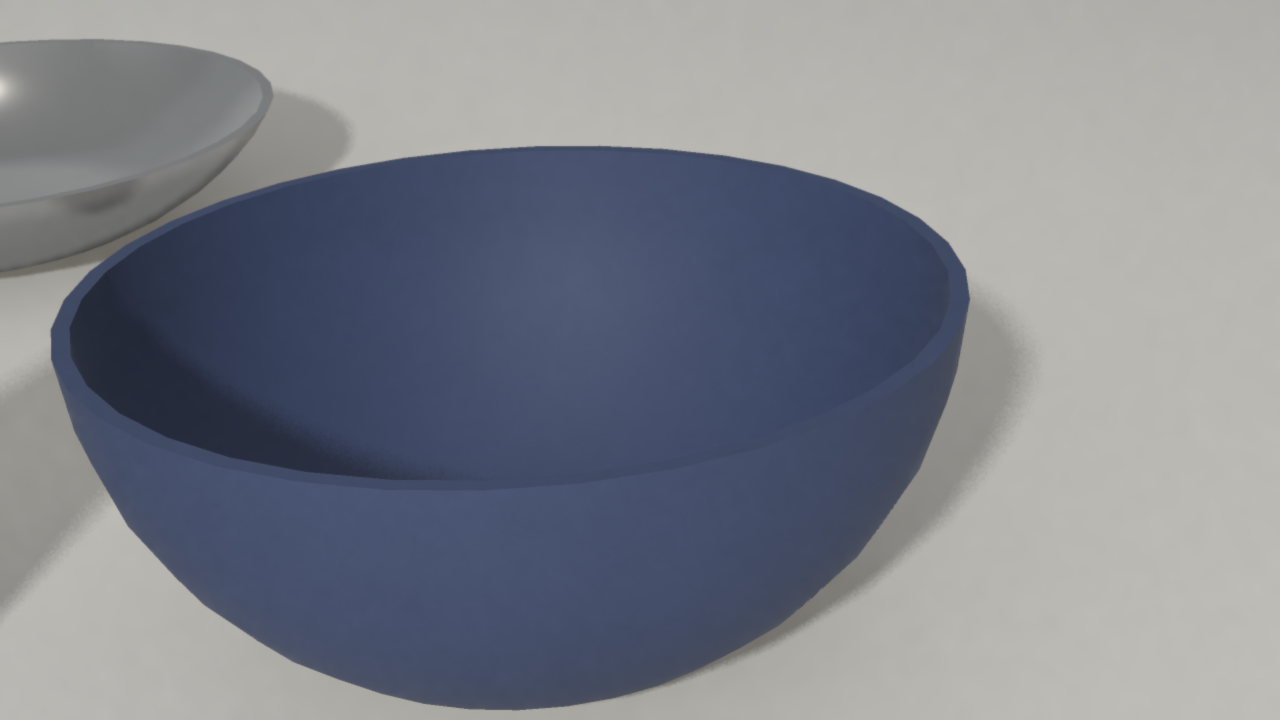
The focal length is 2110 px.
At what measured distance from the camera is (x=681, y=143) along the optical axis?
62.1 cm

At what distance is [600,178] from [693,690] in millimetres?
116

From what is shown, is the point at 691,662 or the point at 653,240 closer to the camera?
the point at 691,662

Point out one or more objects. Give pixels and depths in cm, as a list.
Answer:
- bowl (510, 378): 42.0 cm

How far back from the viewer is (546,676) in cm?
31.2

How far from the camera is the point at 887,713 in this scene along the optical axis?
34.1 centimetres

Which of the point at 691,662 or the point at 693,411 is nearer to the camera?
the point at 691,662

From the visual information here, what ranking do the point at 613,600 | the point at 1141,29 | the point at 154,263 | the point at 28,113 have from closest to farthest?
the point at 613,600 < the point at 154,263 < the point at 28,113 < the point at 1141,29

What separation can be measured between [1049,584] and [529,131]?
302 millimetres

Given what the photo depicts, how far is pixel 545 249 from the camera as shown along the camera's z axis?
1.388 feet

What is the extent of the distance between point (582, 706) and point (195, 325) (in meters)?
0.105

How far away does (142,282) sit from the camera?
37.7cm

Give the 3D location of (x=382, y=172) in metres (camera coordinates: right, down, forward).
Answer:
(-0.050, -0.037, 0.414)

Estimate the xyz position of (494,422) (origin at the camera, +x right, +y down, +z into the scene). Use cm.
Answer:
(-2.9, 1.2, 41.7)

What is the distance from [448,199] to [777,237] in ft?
0.218

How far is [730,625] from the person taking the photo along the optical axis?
31.6cm

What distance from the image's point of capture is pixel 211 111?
23.65 inches

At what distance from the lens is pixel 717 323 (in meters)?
0.412
